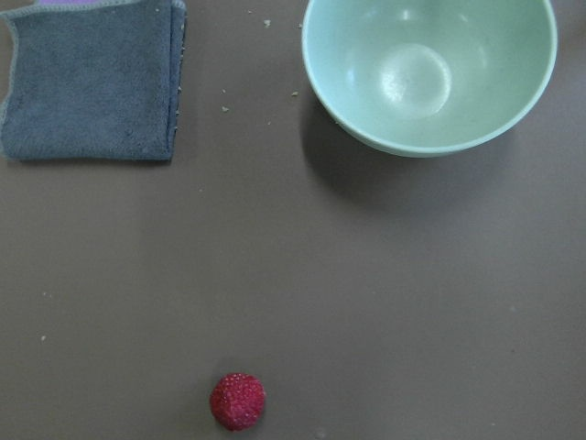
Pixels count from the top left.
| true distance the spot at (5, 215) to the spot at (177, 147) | 13.2 centimetres. |
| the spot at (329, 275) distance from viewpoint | 26.9 centimetres. |
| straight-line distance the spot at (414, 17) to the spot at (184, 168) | 18.2 centimetres. |
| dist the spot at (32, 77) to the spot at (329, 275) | 25.2 centimetres. |
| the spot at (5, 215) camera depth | 29.8 centimetres. |
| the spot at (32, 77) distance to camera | 30.2 centimetres. |
